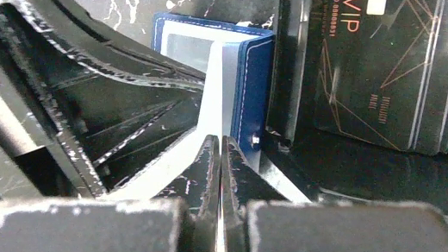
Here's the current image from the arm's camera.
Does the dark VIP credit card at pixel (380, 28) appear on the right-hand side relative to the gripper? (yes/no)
Yes.
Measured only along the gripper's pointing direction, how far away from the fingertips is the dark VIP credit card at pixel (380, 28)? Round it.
0.06 meters.
